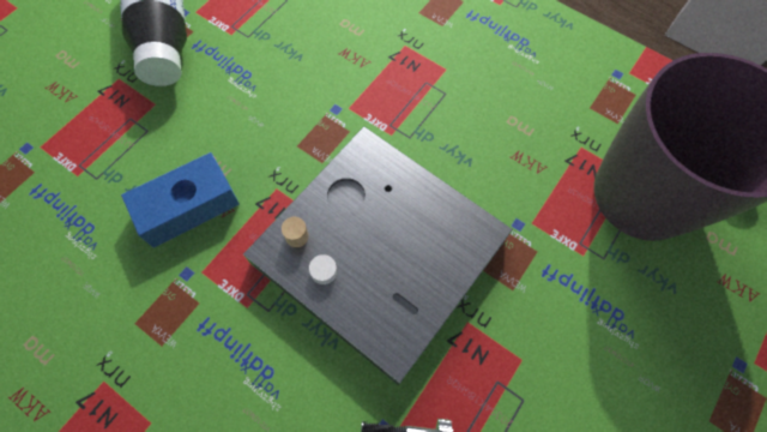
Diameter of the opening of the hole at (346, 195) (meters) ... 0.024
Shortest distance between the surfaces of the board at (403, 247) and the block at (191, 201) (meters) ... 0.034
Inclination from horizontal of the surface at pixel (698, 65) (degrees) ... 88
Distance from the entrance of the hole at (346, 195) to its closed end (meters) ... 0.004
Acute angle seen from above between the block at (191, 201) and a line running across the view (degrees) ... 31
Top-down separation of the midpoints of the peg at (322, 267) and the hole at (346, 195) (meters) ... 0.052
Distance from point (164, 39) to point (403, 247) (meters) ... 0.221
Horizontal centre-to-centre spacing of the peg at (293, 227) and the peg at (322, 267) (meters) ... 0.028
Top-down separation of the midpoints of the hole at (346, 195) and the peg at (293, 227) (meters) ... 0.041
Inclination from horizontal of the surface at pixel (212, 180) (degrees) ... 0
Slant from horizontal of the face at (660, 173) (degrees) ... 87
